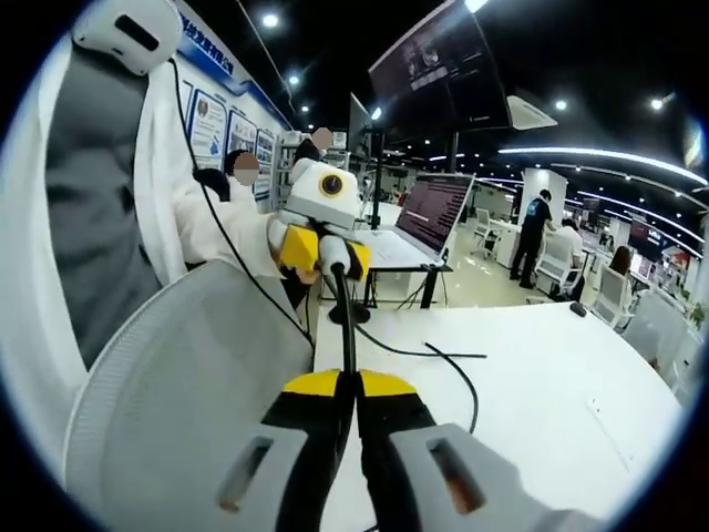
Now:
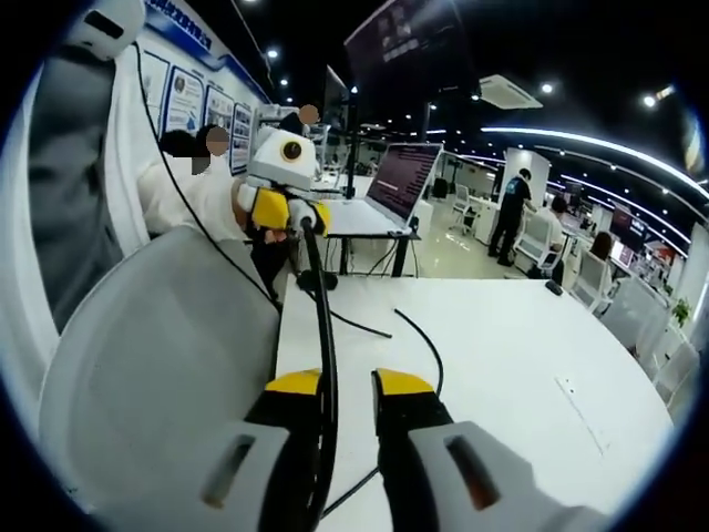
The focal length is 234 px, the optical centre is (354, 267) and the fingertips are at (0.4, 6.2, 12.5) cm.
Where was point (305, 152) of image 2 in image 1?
[346, 186]
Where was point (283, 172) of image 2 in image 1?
[322, 208]
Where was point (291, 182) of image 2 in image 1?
[331, 219]
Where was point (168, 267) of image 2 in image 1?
[207, 301]
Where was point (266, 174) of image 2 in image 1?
[303, 210]
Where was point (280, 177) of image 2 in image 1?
[319, 214]
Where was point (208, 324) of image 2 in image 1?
[246, 361]
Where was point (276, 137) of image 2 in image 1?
[314, 171]
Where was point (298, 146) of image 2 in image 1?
[339, 180]
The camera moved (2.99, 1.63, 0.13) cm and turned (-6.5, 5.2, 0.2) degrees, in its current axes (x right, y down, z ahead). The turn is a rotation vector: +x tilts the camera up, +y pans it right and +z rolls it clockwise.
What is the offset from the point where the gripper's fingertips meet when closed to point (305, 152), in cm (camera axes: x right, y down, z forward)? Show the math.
Same point in image 1: (346, 186)
Lens distortion: too large to triangulate
Depth ≈ 23.7 cm
Right of the camera ≈ -5.5 cm
Down from the camera ≈ -13.0 cm
Offset = (right, down, depth) - fingertips = (-5.5, -13.0, 23.7) - (0.4, 6.2, 12.5) = (-5.9, -19.2, 11.2) cm
Between the fingers? no
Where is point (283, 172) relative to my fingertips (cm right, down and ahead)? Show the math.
Same point in image 1: (322, 208)
Lens distortion: too large to triangulate
Depth ≈ 22.8 cm
Right of the camera ≈ -7.6 cm
Down from the camera ≈ -10.2 cm
Offset = (right, down, depth) - fingertips = (-7.6, -10.2, 22.8) - (0.4, 6.2, 12.5) = (-8.0, -16.4, 10.3) cm
Between the fingers? no
